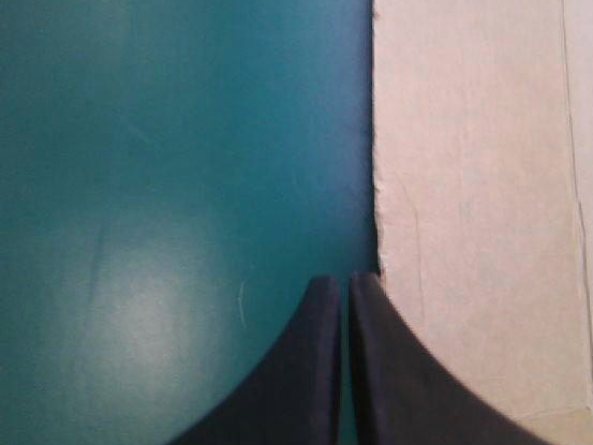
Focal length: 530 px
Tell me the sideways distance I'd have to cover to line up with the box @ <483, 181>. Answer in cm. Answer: 6.6 right
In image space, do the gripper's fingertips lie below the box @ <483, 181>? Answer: yes
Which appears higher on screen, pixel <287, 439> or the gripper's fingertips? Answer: the gripper's fingertips
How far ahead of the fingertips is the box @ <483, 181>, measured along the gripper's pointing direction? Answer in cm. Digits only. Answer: 12.7
